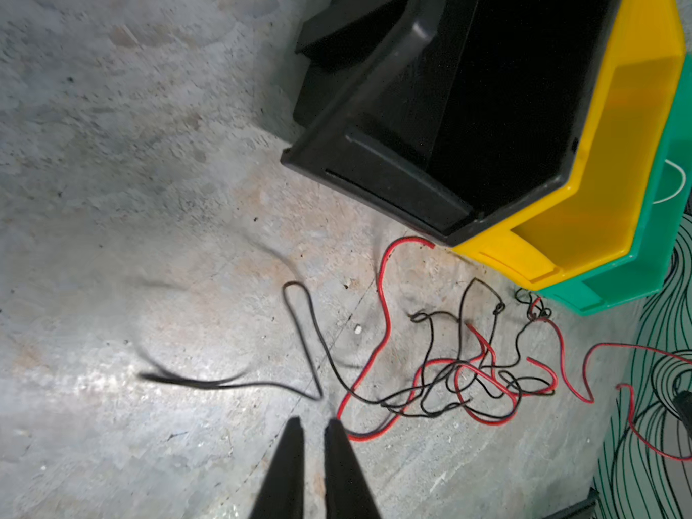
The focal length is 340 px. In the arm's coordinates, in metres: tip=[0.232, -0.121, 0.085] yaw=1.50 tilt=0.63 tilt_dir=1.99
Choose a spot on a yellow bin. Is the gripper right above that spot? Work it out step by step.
Yellow bin: pixel (570, 233)
Spot straight below the gripper: (215, 327)
Gap right in the image: about 0.253 m
Gap up in the image: about 0.026 m
Image right, in the arm's axes = (cos(yaw), sin(yaw)) = (cos(1.50), sin(1.50)) = (0.071, 0.997)
Image up, in the arm's axes = (-sin(yaw), cos(yaw)) = (-0.997, 0.071)
Move = gap right * image right + gap up * image up = 0.253 * (0.071, 0.997) + 0.026 * (-0.997, 0.071) = (-0.008, 0.254) m
Target = tip + move = (0.232, -0.121) + (-0.008, 0.254) = (0.224, 0.133) m
Distance to move = sqrt((-0.008)^2 + 0.254^2) = 0.254 m
Lined up (within 0.02 m)? 0.254 >= 0.02, so no
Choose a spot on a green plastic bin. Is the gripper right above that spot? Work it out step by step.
Green plastic bin: pixel (625, 279)
Spot straight below the gripper: (215, 327)
Gap right in the image: about 0.364 m
Gap up in the image: about -0.024 m (measured parallel to the ground, though from here the point appears above the landing spot)
Image right, in the arm's axes = (cos(yaw), sin(yaw)) = (cos(1.50), sin(1.50)) = (0.071, 0.997)
Image up, in the arm's axes = (-sin(yaw), cos(yaw)) = (-0.997, 0.071)
Move = gap right * image right + gap up * image up = 0.364 * (0.071, 0.997) + (-0.024) * (-0.997, 0.071) = (0.050, 0.361) m
Target = tip + move = (0.232, -0.121) + (0.050, 0.361) = (0.282, 0.240) m
Distance to move = sqrt(0.050^2 + 0.361^2) = 0.364 m
Lined up (within 0.02 m)? 0.364 >= 0.02, so no
